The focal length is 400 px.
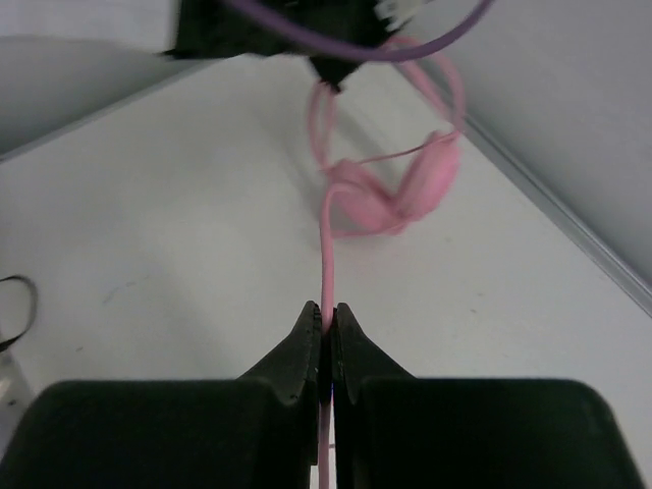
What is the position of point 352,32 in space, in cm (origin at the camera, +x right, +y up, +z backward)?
(1.8, 17.8, -32.9)

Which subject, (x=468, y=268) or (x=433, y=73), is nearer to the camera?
(x=468, y=268)

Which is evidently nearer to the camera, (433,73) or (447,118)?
(447,118)

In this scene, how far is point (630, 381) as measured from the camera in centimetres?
53.0

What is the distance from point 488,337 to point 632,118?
34.5cm

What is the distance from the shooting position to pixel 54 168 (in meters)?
0.56

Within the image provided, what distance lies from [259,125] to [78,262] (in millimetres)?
317

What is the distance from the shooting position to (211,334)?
1.627ft

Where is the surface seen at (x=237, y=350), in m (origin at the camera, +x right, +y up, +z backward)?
(-0.115, -0.127, -0.492)

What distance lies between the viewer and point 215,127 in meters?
0.61

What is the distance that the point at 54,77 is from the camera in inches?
24.09

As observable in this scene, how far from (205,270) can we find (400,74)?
0.47 meters

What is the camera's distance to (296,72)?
26.28 inches

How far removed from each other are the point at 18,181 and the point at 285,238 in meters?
0.38

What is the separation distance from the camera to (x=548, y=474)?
29 mm

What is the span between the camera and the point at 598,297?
57.2cm

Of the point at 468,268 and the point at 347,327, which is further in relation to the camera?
the point at 468,268
